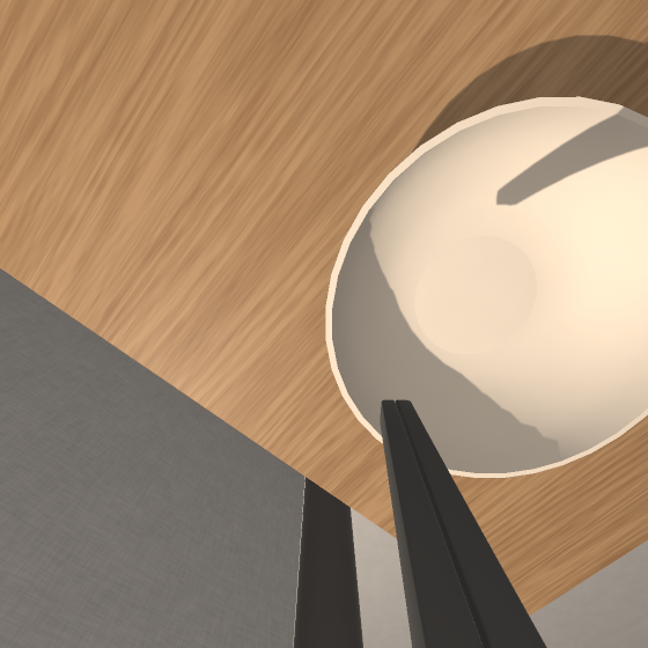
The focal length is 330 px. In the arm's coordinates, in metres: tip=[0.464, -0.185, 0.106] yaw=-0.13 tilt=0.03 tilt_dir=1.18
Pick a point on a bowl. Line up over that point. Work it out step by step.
Bowl: pixel (503, 287)
Spot straight below the gripper: (364, 327)
Gap right in the image ≈ 0.081 m
Gap up in the image ≈ 0.020 m
Image right, in the arm's axes = (cos(yaw), sin(yaw)) = (cos(-0.13), sin(-0.13)) = (0.992, -0.130)
Image up, in the arm's axes = (-sin(yaw), cos(yaw)) = (0.130, 0.992)
Move = gap right * image right + gap up * image up = 0.081 * (0.992, -0.130) + 0.020 * (0.130, 0.992) = (0.083, 0.009) m
Target = tip + move = (0.464, -0.185) + (0.083, 0.009) = (0.547, -0.176) m
Length of the move = sqrt(0.083^2 + 0.009^2) = 0.083 m
Lined up to begin with (within 0.02 m)? 0.083 >= 0.02, so no
